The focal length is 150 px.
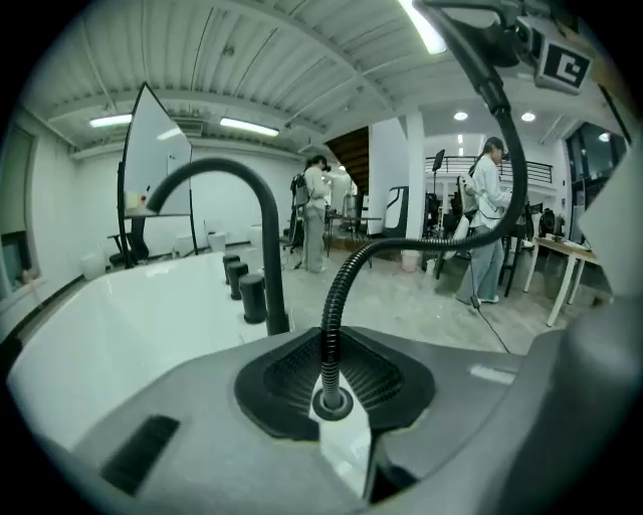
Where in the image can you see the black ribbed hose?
(332,331)

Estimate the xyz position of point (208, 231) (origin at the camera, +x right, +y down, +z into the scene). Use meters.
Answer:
(-2.536, -0.506, 2.818)

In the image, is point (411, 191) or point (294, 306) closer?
point (294, 306)

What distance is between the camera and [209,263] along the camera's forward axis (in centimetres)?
58.3

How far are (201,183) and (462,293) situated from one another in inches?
191.44

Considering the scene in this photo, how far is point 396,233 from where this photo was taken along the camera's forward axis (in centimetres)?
269.1

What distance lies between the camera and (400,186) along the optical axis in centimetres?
253.2

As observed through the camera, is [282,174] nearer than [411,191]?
No

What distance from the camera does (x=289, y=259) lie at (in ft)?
8.278

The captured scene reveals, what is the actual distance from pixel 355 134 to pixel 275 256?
12.586 ft

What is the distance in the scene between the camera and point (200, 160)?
16.4 cm

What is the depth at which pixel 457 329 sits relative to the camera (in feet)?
2.912

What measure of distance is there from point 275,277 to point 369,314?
115.2 cm

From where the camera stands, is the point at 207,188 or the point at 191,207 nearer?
the point at 191,207

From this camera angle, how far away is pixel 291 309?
1.220 metres

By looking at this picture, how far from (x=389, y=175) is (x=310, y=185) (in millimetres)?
1880

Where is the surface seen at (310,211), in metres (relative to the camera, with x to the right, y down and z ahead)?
(-0.159, -0.503, 1.715)

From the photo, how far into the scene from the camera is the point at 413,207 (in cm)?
202.1
